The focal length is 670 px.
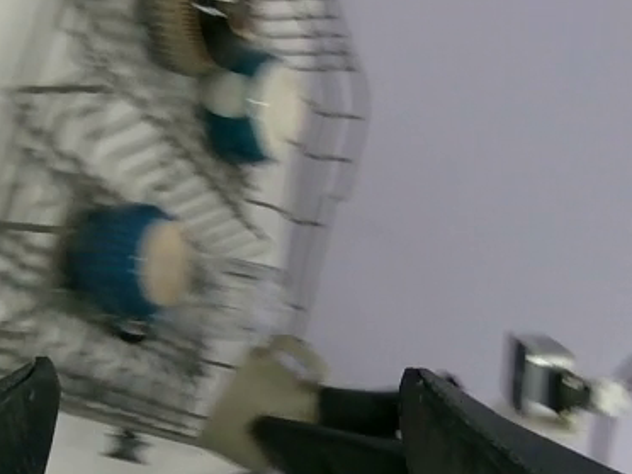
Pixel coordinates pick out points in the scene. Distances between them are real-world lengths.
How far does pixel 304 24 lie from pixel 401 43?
0.443 feet

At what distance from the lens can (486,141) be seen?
2.828ft

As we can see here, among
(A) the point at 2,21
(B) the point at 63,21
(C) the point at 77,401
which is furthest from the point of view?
(C) the point at 77,401

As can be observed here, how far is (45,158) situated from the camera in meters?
0.44

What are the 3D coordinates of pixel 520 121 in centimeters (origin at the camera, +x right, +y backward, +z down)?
(24.8, -85.3, -13.9)

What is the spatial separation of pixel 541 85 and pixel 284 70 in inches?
14.34

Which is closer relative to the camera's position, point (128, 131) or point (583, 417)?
point (583, 417)

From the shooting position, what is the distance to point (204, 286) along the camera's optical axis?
671mm

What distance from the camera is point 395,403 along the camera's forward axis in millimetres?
408

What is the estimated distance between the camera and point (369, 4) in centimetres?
93.3

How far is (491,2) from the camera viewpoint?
88.3 centimetres

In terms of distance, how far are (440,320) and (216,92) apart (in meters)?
0.41

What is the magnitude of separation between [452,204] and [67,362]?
0.55 m

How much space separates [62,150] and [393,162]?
0.52m

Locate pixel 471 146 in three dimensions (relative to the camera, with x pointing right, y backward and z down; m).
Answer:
(0.192, -0.867, -0.111)

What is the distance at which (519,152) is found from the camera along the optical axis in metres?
0.85

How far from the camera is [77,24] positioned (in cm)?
46.0

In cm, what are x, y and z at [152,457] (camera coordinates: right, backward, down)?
(-15.6, -60.7, 21.1)

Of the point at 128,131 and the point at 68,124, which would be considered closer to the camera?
the point at 68,124

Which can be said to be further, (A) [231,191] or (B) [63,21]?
(A) [231,191]

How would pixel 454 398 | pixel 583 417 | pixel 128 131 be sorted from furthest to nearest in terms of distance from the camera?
1. pixel 128 131
2. pixel 583 417
3. pixel 454 398

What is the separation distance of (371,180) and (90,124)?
48.0 centimetres

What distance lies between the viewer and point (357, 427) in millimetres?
402
